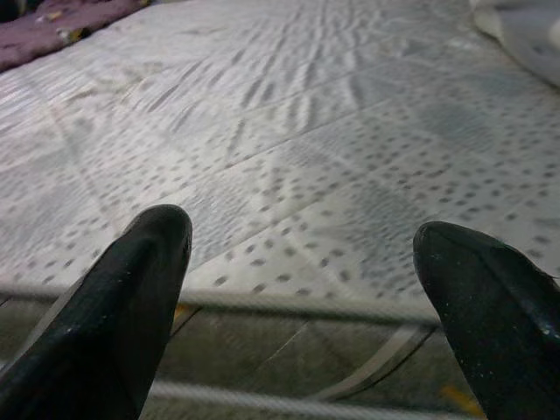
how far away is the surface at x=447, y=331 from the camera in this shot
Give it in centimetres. 8.6
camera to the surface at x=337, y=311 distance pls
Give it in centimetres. 21.4
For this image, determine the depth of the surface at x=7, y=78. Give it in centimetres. 77.1
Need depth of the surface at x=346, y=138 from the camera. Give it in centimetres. 36.9
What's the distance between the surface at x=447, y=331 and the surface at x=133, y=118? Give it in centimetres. 49.5
